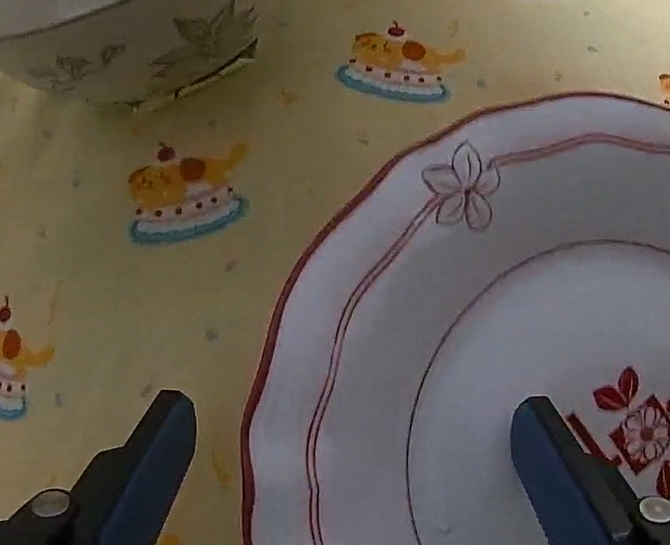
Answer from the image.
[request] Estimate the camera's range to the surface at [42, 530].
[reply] 6.7 cm
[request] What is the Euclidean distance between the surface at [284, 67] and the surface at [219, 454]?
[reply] 12.6 cm
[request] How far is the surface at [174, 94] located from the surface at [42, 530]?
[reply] 14.5 cm
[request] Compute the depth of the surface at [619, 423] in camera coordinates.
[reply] 11.8 cm
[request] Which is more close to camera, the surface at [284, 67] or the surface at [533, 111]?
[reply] the surface at [533, 111]
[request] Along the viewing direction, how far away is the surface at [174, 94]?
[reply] 17.0 cm
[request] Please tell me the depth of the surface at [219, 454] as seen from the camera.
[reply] 12.9 cm
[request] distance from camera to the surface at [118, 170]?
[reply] 16.1 cm
